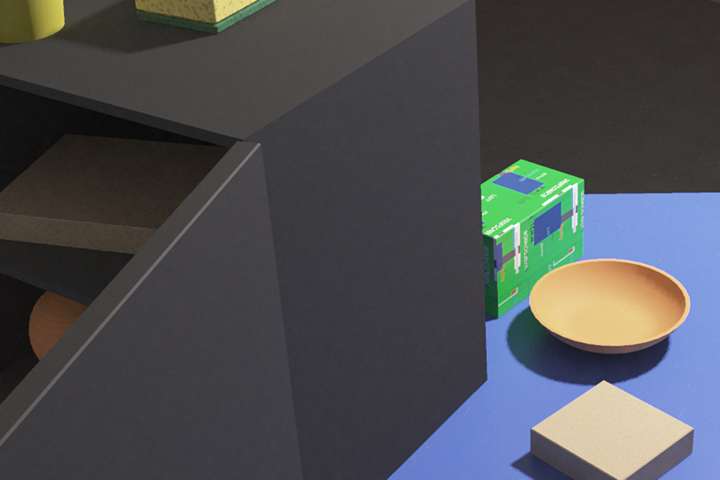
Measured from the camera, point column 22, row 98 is 100.5 cm away.
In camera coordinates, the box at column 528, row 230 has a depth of 107.6 cm.
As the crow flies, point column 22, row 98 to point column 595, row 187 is 180.9 cm.
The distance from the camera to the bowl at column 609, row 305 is 108.0 cm.
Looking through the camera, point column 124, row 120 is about 109.3 cm away.
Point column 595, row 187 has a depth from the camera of 266.5 cm.
